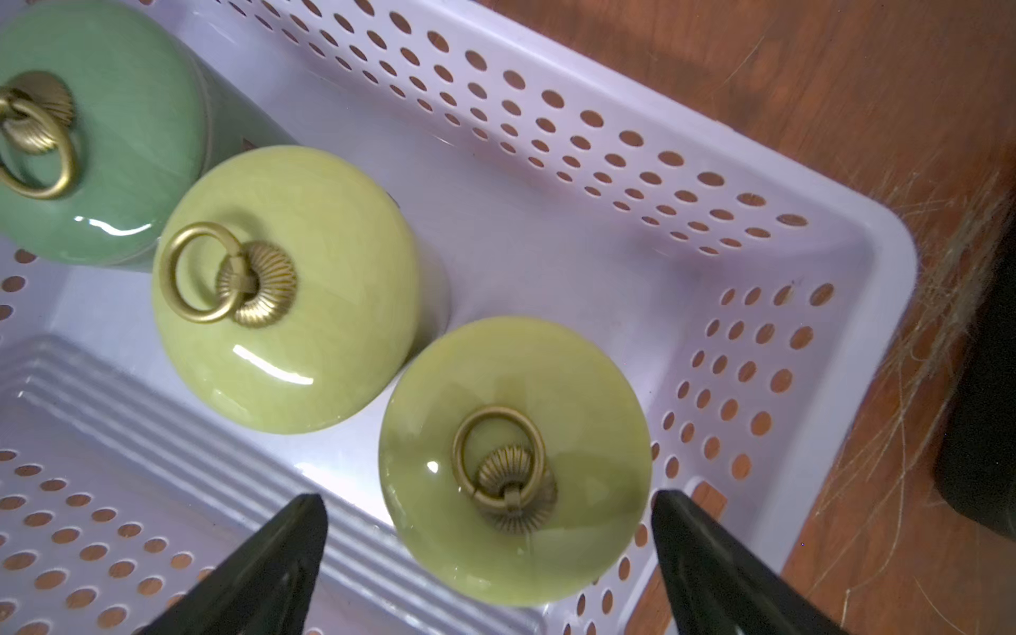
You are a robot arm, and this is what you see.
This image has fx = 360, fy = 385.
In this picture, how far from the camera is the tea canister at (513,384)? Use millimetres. 99 millimetres
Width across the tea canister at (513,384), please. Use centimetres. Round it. 8 centimetres
